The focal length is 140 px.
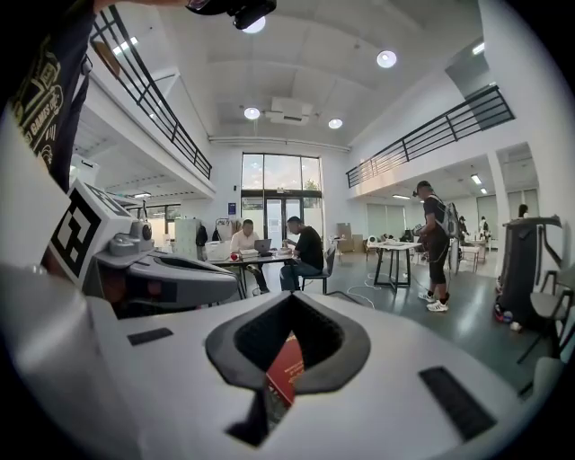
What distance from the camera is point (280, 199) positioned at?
18.452ft

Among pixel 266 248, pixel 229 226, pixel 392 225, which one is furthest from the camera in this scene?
pixel 392 225

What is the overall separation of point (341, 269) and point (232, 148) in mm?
6136

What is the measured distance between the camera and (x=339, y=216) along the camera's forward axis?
19.042 feet

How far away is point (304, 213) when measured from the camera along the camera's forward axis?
5.808 metres

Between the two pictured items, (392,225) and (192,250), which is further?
(392,225)

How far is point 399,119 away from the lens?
2.899 m

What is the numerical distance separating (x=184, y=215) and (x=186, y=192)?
0.894 m

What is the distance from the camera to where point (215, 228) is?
471.7 centimetres

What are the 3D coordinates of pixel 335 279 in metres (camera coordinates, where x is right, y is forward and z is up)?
(0.919, 2.714, -1.143)

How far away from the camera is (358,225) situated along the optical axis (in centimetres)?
600.4

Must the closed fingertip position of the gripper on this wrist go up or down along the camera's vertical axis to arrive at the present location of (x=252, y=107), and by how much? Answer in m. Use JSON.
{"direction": "up", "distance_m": 4.022}

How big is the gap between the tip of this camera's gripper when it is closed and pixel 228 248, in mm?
1728

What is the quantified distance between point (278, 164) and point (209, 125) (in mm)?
3229

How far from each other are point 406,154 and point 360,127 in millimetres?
2452

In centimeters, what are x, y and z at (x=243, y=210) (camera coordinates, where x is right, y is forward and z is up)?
(-196.2, 525.7, 64.1)

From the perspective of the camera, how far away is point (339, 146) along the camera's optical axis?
5596 millimetres

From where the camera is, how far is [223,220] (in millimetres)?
4621

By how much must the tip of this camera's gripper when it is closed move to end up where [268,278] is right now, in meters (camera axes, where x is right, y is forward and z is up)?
(-0.529, 2.736, -1.082)

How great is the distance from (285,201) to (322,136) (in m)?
3.483

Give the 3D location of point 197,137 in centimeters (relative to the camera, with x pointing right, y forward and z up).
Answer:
(-319.8, 349.9, 297.6)

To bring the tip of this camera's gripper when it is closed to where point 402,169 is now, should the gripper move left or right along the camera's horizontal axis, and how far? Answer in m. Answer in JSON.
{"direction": "right", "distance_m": 3.187}

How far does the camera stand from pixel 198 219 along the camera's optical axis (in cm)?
429.9

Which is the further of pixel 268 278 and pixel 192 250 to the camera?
pixel 192 250

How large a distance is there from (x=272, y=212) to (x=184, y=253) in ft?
12.242

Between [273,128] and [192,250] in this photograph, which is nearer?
[192,250]

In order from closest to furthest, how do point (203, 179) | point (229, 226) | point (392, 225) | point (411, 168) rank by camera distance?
point (411, 168), point (203, 179), point (229, 226), point (392, 225)
